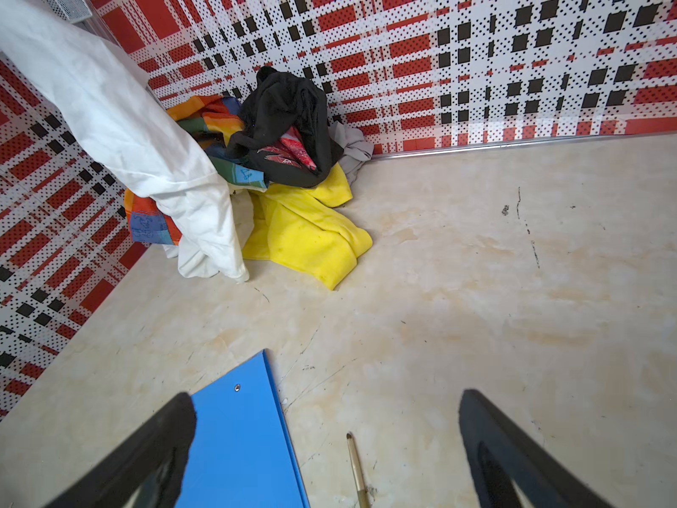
[INFO] Up/down to aim the gripper at the white cloth at column 81, row 71 (camera frame): Up.
[INFO] left or right from the fingertips to the white cloth at column 81, row 71: Left.
[INFO] the yellow cloth at column 304, row 237 horizontal side vs hand: Left.
[INFO] the yellow cloth at column 304, row 237 along-axis offset from the jaw tips: 36cm.
